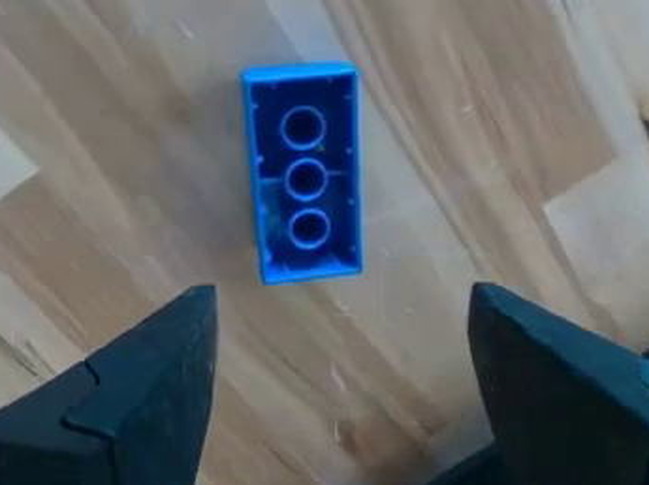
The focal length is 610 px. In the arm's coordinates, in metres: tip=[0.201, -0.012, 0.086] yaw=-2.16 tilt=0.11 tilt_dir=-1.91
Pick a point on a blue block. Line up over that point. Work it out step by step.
Blue block: pixel (300, 96)
Where the gripper would land: (300, 178)
Error right in the image ≈ 0.000 m
Error up in the image ≈ 0.025 m
Image right, in the arm's axes = (cos(yaw), sin(yaw)) = (cos(-2.16), sin(-2.16)) = (-0.556, -0.831)
Image up, in the arm's axes = (-sin(yaw), cos(yaw)) = (0.831, -0.556)
Move = error right × image right + error up × image up = 0.000 × (-0.556, -0.831) + 0.025 × (0.831, -0.556) = (0.021, -0.014) m
New position = tip + move = (0.201, -0.012) + (0.021, -0.014) = (0.222, -0.026) m
Distance to move = √(0.021² + (-0.014)²) = 0.025 m
Lined up already (within 0.02 m)? 0.025 ≥ 0.02, so no
